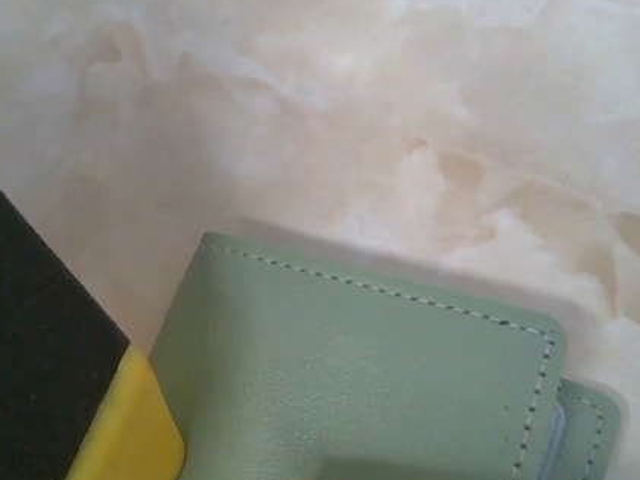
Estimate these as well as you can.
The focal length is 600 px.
the card holder at (x=356, y=375) depth from viewpoint = 102 mm.
farther one between point (x=114, y=43) and point (x=620, y=155) = Point (x=114, y=43).
d(point (x=247, y=26), point (x=607, y=82)) = 83 mm.
distant one of point (x=98, y=195), point (x=216, y=404) = Point (x=98, y=195).
Distance (the card holder at (x=356, y=375), point (x=216, y=404)) = 27 mm.
3D dist point (x=114, y=43) to point (x=98, y=195) = 44 mm.
